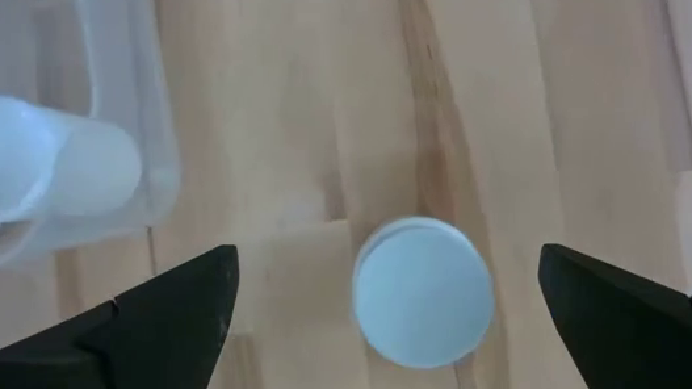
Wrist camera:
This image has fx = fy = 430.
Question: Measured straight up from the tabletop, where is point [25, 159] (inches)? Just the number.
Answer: 2.4

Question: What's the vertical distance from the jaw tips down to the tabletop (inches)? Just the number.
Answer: 2.7

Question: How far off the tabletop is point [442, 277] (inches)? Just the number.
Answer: 2.8

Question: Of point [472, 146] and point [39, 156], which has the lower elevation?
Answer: point [472, 146]

